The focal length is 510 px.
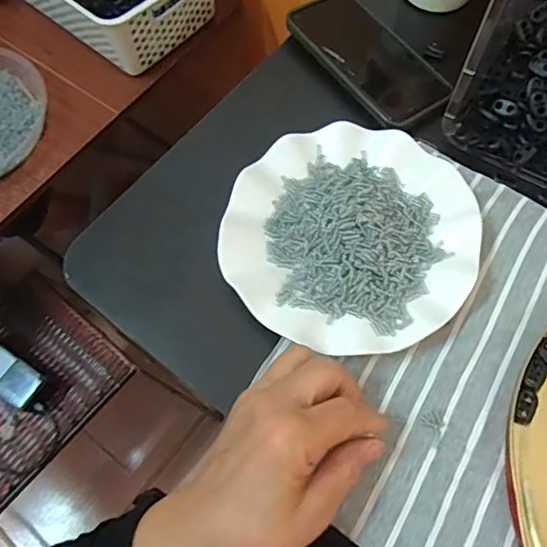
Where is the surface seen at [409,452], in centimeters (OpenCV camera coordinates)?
(8.9, 11.3, 33.4)

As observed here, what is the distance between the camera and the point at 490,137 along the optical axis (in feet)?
1.31

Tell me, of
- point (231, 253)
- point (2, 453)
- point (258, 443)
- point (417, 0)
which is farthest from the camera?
point (2, 453)

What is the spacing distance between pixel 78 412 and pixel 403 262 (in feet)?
1.97

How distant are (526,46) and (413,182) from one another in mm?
143

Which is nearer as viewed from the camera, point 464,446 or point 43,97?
point 464,446

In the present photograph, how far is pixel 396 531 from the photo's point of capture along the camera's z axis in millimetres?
320

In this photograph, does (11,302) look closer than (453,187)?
No

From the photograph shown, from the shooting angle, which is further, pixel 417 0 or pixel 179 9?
pixel 179 9

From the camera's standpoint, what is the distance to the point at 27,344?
83.4cm

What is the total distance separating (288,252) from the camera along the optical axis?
1.255 feet

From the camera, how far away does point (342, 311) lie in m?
0.36

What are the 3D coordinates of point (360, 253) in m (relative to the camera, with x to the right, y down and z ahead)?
(0.064, -0.016, 0.365)

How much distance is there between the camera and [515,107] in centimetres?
38.6

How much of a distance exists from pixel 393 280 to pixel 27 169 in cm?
55.1

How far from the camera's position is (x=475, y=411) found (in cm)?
34.1

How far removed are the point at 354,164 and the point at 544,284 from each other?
170 mm

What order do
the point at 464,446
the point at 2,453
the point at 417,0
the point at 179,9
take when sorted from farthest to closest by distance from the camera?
the point at 2,453
the point at 179,9
the point at 417,0
the point at 464,446

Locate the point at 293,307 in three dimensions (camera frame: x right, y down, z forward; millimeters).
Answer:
(15, 22, 357)

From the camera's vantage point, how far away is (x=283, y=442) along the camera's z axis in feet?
0.88

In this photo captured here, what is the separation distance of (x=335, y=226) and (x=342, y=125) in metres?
0.10

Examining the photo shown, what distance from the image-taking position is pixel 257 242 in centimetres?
38.2

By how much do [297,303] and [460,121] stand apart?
209mm
